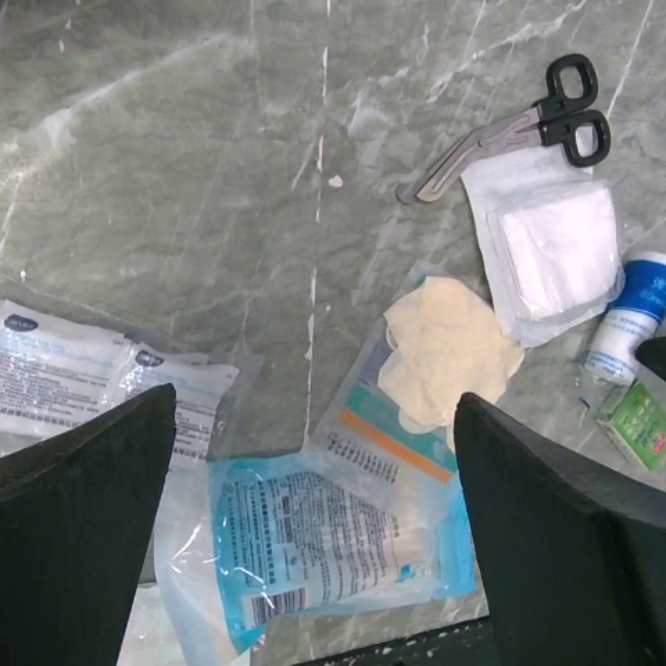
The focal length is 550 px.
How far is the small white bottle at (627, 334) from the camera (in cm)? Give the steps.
True size ≈ 8.4 cm
Opposite edges: (608, 381), (662, 253)
Size in the image = √((662 - 608)² + (381 - 253)²) = 139 px
Depth = focal length · true size / size in the image = 550 · 8.4 / 139 = 33.2 cm
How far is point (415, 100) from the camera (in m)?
0.27
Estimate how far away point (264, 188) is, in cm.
24.9
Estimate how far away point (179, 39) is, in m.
0.23
